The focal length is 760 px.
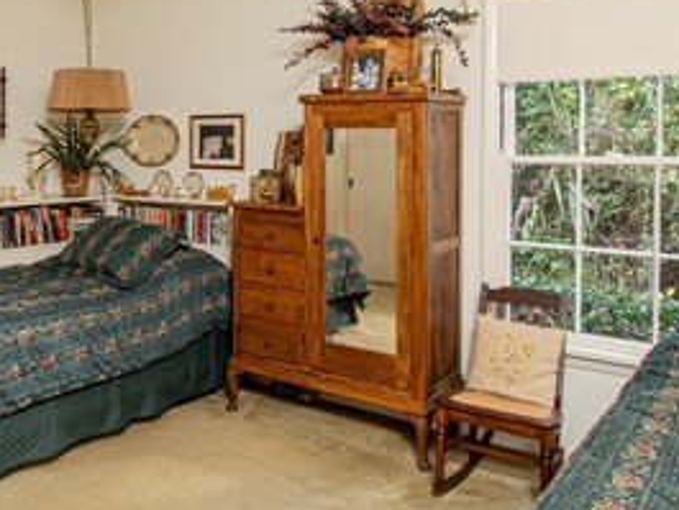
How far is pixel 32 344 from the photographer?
313cm

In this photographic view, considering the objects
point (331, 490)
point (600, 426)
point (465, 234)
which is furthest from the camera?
point (465, 234)

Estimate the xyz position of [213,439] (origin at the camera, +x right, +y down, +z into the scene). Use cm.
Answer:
(-61, 85, 363)

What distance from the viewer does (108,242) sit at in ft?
13.7

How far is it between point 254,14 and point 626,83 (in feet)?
6.52

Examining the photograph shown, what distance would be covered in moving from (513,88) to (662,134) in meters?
0.65

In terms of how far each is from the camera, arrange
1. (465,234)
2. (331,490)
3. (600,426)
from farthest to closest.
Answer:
1. (465,234)
2. (331,490)
3. (600,426)

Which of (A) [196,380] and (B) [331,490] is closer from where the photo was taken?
(B) [331,490]

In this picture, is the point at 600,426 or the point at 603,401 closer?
the point at 600,426

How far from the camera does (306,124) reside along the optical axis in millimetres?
3577

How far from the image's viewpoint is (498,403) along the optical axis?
333 cm

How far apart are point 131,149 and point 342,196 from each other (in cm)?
192

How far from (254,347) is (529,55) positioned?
1.94m

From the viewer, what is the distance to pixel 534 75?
3619 millimetres

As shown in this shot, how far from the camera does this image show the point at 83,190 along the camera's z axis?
4.84 meters

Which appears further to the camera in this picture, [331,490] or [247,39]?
[247,39]

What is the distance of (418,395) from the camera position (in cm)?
351

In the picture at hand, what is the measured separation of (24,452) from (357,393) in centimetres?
149

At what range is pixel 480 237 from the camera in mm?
3808

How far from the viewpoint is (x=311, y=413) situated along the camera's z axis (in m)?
4.07

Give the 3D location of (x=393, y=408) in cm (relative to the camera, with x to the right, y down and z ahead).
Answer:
(21, 66, 355)

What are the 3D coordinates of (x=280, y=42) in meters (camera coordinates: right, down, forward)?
(-0.34, -1.22, 4.22)

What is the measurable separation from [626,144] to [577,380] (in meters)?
1.07
